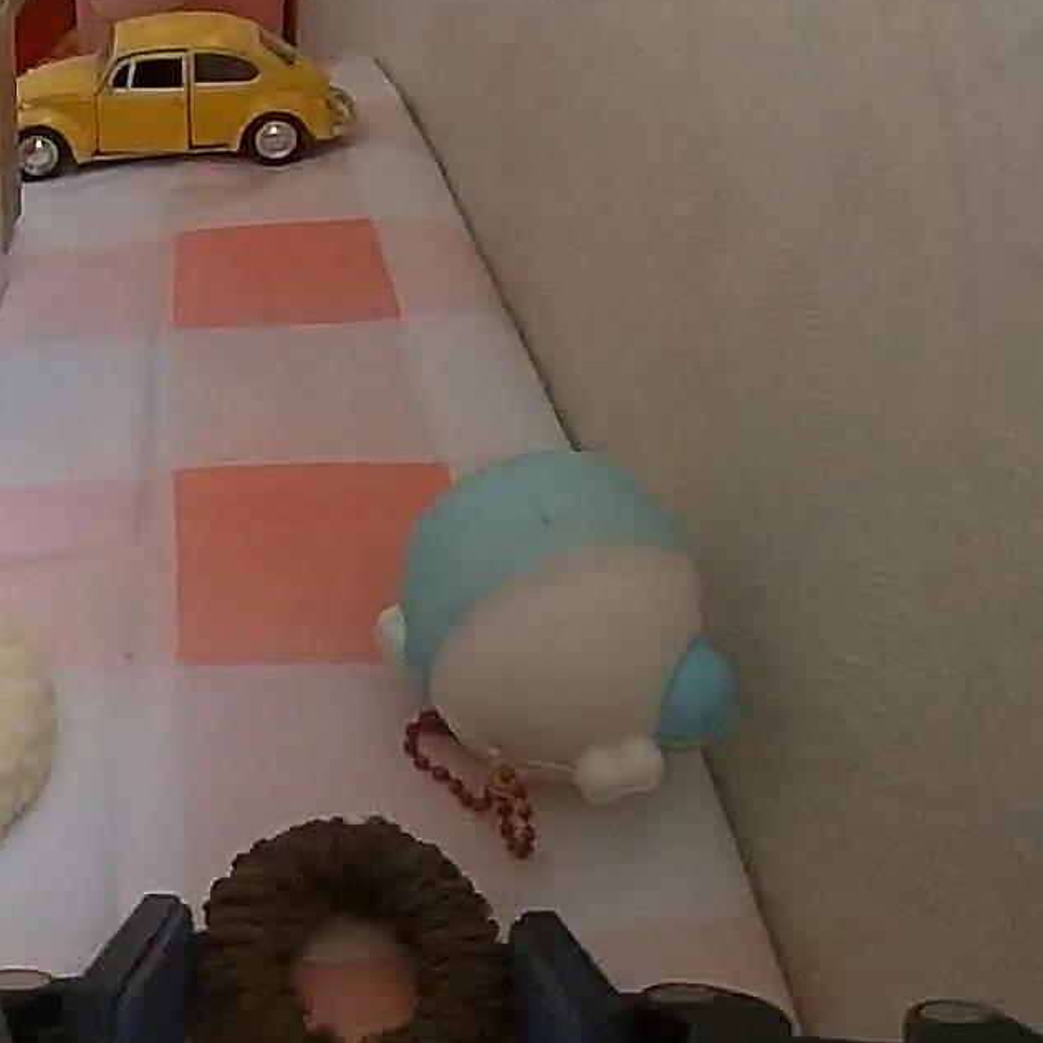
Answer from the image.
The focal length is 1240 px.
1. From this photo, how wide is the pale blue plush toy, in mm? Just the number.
44
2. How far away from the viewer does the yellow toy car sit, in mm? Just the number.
350
